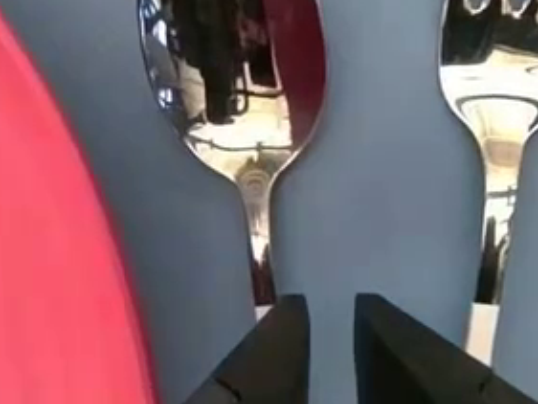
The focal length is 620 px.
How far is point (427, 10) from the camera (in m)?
0.11
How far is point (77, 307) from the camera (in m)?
0.12
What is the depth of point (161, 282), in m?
0.12
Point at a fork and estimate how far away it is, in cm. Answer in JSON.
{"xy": [514, 39], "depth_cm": 10.7}
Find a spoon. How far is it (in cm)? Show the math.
Location: (228, 8)
Opposite edges: (157, 99), (324, 74)
Apparent size = √((324 - 157)² + (99 - 74)²) = 169 px
Real size ≈ 3.0 cm
Depth = focal length × real size / apparent size = 620 × 3.0 / 169 = 11.0 cm
